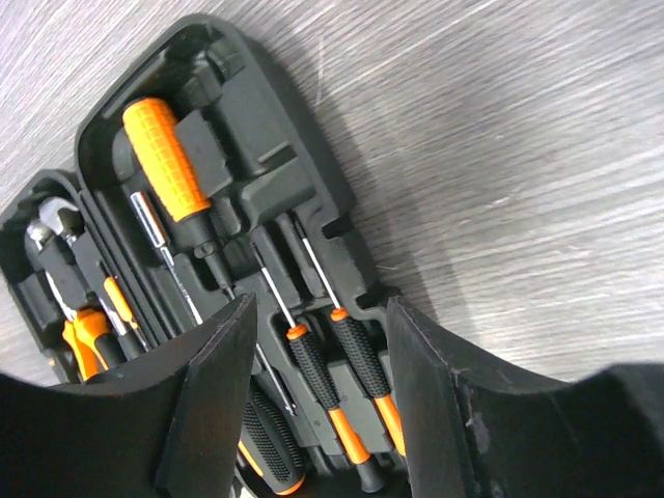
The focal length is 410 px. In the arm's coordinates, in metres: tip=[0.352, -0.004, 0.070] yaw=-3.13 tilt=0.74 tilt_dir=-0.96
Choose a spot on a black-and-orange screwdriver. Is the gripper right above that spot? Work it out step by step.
Black-and-orange screwdriver: at (349, 331)
Where the gripper would land: (354, 276)
Gap right in the image ≈ -0.003 m
Gap up in the image ≈ -0.028 m
Image right, in the arm's axes = (cos(yaw), sin(yaw)) = (cos(-3.13), sin(-3.13)) = (-1.000, -0.012)
Image up, in the arm's axes = (-sin(yaw), cos(yaw)) = (0.012, -1.000)
Move = gap right × image right + gap up × image up = -0.003 × (-1.000, -0.012) + (-0.028) × (0.012, -1.000) = (0.003, 0.028) m
New position = tip + move = (0.352, -0.004) + (0.003, 0.028) = (0.355, 0.024) m
Distance to move = √(0.003² + 0.028²) = 0.028 m
Lined up (within 0.02 m)? 0.028 ≥ 0.02, so no
